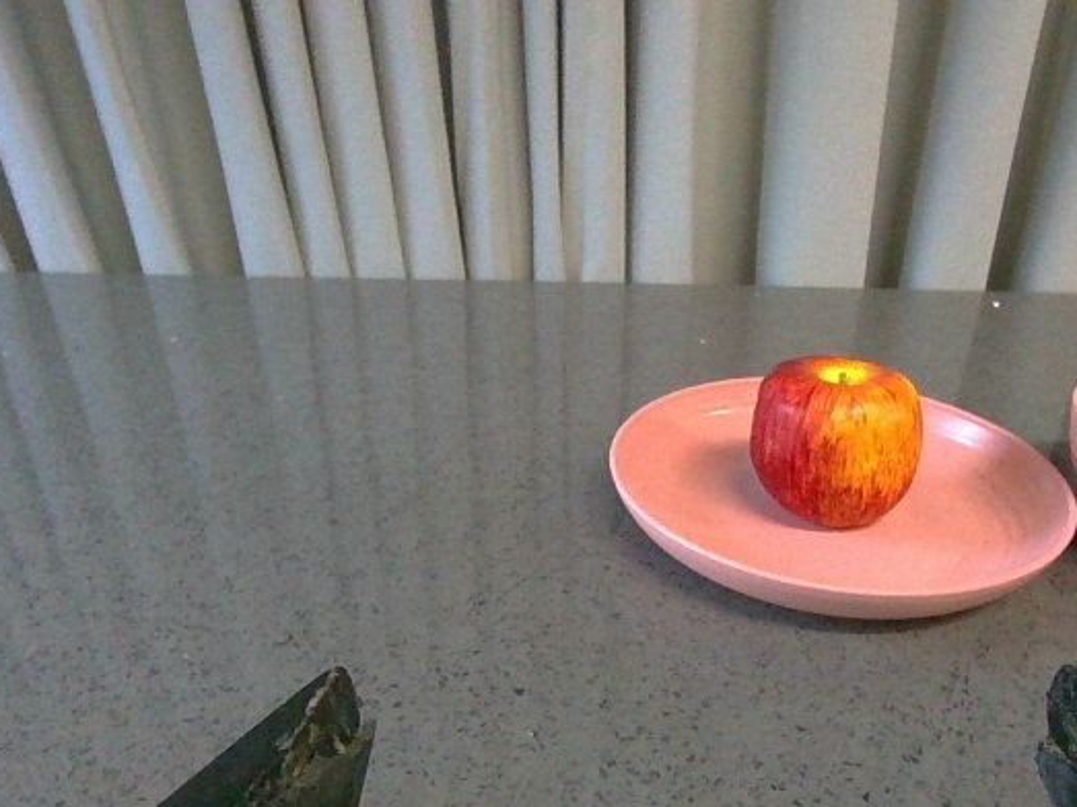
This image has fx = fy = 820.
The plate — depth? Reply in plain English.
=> The depth of the plate is 35.5 cm.
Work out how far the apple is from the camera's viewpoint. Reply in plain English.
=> The distance from the camera to the apple is 31.6 cm.
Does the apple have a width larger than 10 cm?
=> No.
